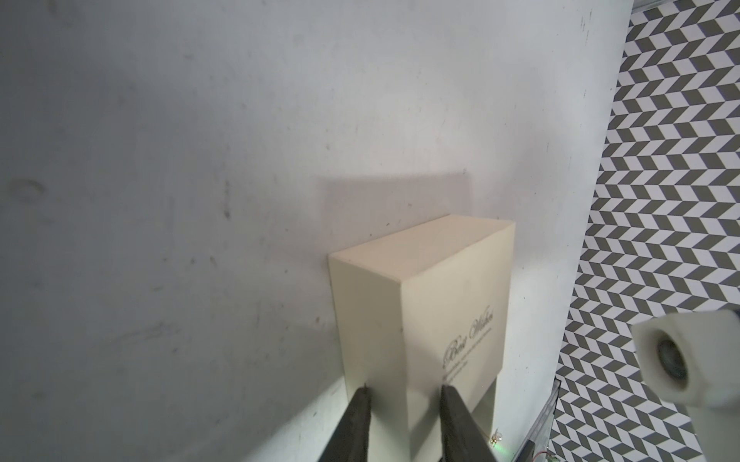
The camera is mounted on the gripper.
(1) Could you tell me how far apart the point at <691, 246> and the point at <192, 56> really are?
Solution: 71.6 cm.
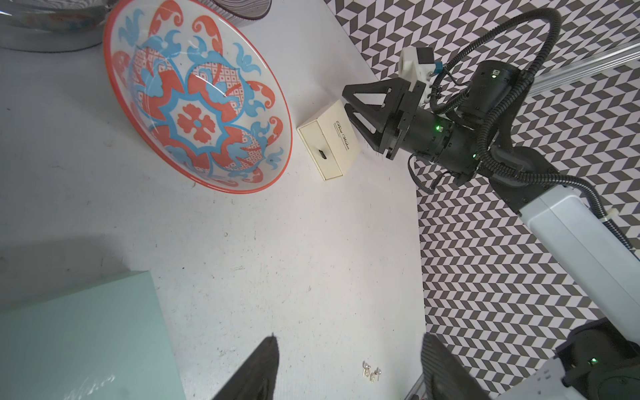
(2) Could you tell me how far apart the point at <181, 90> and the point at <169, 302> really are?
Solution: 15.3 cm.
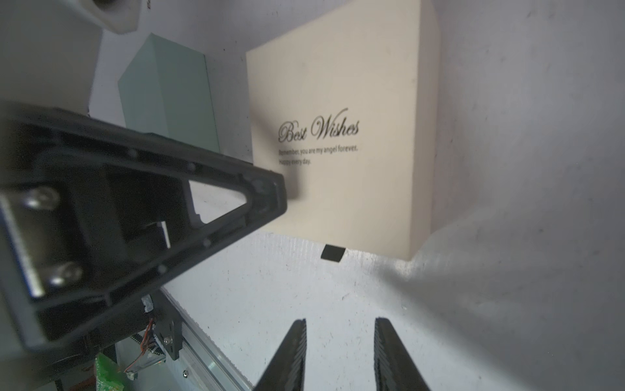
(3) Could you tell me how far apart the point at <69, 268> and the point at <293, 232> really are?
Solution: 7.5 cm.
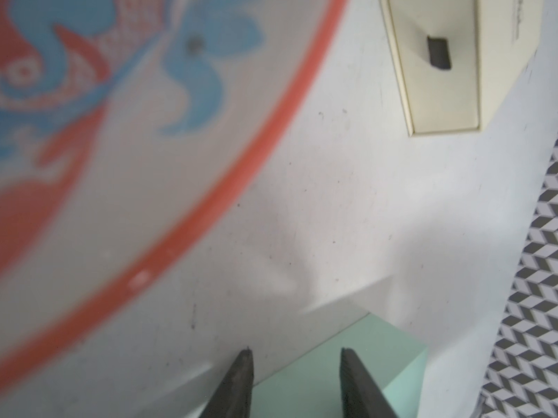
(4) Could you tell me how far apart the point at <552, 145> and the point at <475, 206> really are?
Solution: 38.7 cm.
